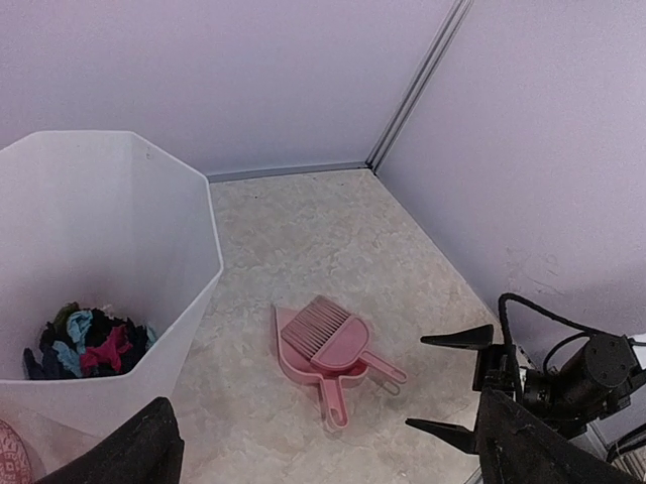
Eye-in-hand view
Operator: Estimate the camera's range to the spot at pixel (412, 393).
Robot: 20.8 in
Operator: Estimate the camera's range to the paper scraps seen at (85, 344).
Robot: 12.7 in
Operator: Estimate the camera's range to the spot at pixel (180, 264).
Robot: 12.1 in
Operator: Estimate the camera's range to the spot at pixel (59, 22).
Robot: 12.7 in
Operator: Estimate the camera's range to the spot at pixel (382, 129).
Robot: 36.5 in
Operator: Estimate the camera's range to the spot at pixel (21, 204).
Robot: 9.0 in
